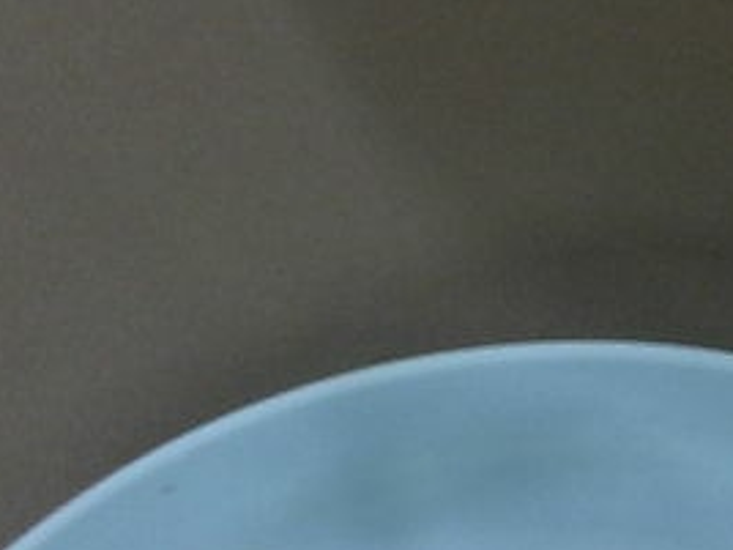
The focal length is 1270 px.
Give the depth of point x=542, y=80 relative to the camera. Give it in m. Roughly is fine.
0.16 m.
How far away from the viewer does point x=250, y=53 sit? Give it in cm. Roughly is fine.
Somewhere near 16 cm.
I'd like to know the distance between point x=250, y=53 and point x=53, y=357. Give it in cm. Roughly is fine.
Somewhere around 4 cm.
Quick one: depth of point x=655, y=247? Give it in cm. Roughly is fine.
It's about 15 cm away.
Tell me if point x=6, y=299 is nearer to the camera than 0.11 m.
no
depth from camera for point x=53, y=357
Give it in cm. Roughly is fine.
It's roughly 16 cm from the lens.
